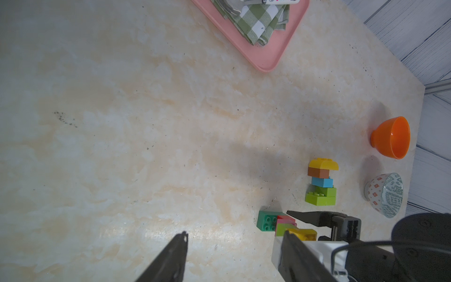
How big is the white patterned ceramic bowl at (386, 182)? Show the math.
Physical size ≈ 11.6 cm
Endpoints: (376, 176), (398, 210)
Size in the image = √((398 − 376)² + (210 − 176)²) = 40 px
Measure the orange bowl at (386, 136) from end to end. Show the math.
Physical size ≈ 9.8 cm
Endpoints: (387, 156), (393, 118)
Size in the image = √((393 − 387)² + (156 − 118)²) = 38 px
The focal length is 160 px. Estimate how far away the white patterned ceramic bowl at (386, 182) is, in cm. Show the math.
Distance from the camera = focal length × physical size / size in the image = 160 × 11.6 / 40 = 46.4 cm
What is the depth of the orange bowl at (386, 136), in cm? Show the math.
Distance from the camera = focal length × physical size / size in the image = 160 × 9.8 / 38 = 41.3 cm
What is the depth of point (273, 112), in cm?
32.4
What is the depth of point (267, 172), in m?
0.324
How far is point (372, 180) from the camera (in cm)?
44.9
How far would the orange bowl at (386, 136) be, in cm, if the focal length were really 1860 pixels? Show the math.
Distance from the camera = focal length × physical size / size in the image = 1860 × 9.8 / 38 = 479.7 cm
